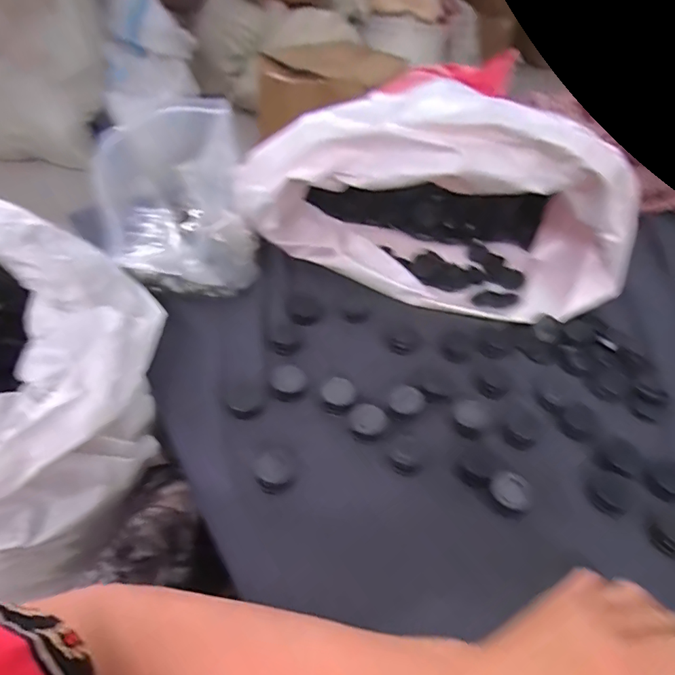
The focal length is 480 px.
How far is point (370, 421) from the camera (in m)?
0.455
